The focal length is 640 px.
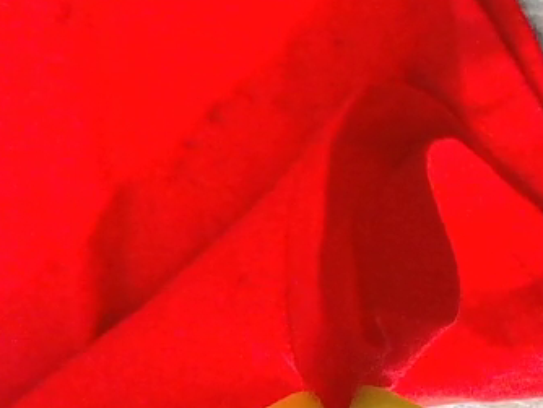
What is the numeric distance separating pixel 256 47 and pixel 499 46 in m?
0.055

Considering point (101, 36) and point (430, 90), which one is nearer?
point (430, 90)

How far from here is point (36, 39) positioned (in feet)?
0.565

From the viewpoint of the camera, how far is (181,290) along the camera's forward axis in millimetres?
194

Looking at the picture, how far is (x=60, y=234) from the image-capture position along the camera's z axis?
21.3cm

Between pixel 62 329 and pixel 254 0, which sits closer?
pixel 254 0

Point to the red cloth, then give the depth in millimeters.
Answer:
(54, 38), 169 millimeters

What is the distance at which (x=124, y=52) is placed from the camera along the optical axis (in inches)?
6.40

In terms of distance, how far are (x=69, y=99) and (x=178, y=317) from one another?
0.071 meters

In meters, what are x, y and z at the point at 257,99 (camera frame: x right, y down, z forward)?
(-0.003, -0.025, 0.155)

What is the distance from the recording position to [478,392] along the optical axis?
0.552 feet

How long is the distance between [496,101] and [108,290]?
0.143 m

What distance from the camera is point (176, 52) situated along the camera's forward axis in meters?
0.156

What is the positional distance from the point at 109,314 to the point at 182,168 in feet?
0.240

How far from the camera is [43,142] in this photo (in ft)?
0.634

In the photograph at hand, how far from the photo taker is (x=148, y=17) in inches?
6.04

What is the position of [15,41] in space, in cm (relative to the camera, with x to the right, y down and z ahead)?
(-6.8, -4.4, 17.6)
